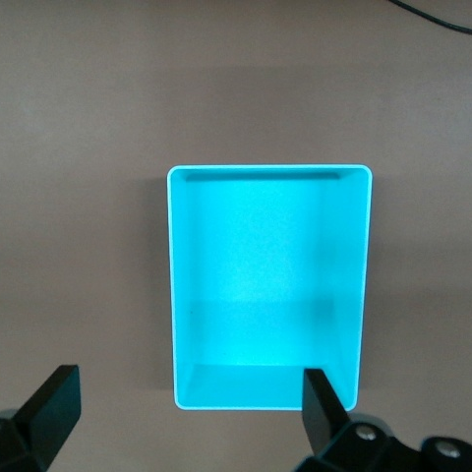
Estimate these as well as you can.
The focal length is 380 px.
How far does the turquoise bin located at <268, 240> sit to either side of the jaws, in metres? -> Right 0.086 metres
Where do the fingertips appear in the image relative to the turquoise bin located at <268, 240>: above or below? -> Below
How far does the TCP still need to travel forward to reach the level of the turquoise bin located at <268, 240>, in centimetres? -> ~39.7 centimetres
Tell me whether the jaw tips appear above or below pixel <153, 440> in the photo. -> Above
